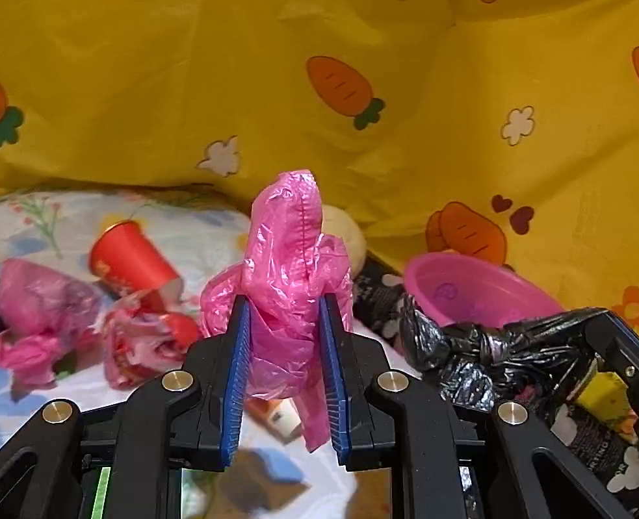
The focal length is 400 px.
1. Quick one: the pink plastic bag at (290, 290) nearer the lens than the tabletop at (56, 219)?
Yes
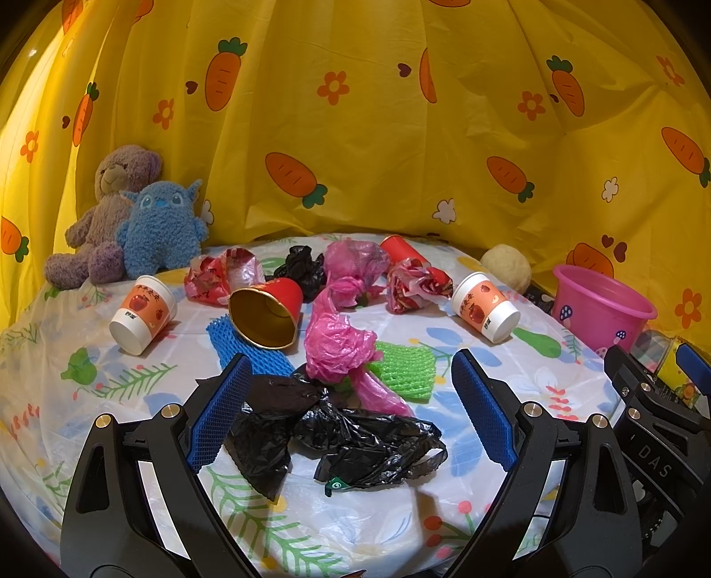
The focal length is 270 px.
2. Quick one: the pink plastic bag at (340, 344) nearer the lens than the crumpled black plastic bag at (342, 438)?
No
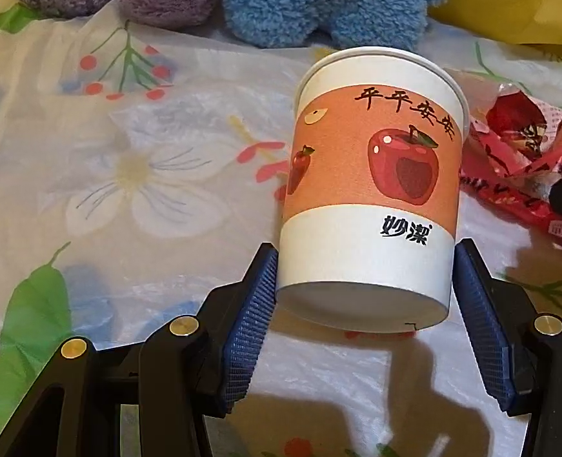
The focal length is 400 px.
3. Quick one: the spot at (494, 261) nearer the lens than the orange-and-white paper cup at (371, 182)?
No
